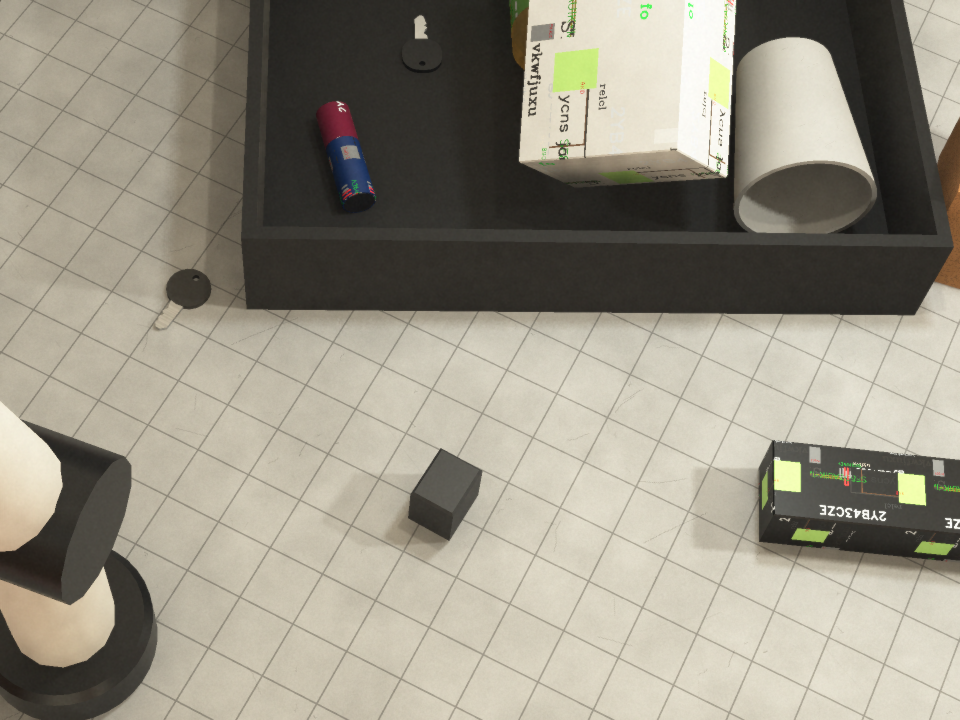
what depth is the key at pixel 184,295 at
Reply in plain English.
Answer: Its depth is about 99.8 cm.
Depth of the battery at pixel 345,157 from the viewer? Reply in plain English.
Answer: Approximately 103.0 cm.
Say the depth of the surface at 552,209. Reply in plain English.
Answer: Looks like 104.8 cm.
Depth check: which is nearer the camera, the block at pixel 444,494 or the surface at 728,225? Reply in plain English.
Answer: The block at pixel 444,494 is closer.
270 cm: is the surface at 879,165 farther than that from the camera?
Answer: no
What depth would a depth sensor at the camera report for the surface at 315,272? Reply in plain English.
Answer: 96.8 cm or so.
